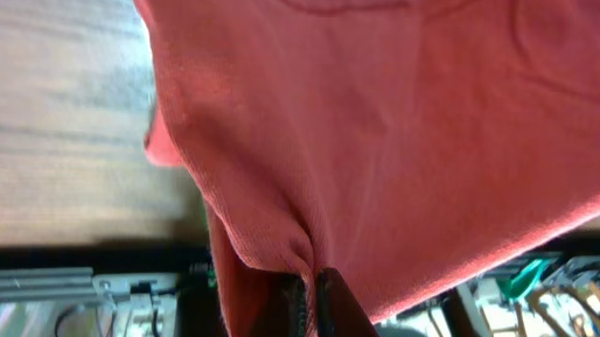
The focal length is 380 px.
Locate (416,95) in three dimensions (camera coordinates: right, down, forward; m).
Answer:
(0.073, -0.046, 0.233)

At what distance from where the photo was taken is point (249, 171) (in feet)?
0.432

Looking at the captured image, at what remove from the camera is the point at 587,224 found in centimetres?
43.1

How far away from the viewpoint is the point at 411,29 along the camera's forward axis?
219 millimetres

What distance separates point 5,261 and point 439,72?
370mm

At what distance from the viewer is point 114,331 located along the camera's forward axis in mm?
340

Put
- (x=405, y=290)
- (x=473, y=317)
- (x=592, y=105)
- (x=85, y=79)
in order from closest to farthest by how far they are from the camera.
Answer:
(x=405, y=290)
(x=85, y=79)
(x=592, y=105)
(x=473, y=317)

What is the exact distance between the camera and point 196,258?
1.145ft

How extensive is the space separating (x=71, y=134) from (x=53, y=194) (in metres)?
0.066

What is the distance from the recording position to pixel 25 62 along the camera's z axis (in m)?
0.207

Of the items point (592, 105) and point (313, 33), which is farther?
point (592, 105)

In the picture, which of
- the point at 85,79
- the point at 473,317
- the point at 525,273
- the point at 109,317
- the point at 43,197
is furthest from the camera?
the point at 525,273

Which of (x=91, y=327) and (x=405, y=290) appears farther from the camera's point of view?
(x=91, y=327)

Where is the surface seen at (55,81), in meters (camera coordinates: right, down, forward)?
(-0.140, -0.050, 0.217)

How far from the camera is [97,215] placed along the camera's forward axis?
30.7 cm

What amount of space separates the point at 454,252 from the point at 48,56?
24.4 centimetres

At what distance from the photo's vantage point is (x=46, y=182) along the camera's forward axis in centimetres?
27.5

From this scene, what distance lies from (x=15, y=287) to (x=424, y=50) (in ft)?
1.254

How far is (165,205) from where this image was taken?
12.19 inches

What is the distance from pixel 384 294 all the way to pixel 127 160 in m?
0.195

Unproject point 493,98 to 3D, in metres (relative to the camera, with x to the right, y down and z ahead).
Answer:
(0.125, -0.045, 0.239)

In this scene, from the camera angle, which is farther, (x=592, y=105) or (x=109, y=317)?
(x=109, y=317)

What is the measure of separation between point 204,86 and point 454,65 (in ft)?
0.538
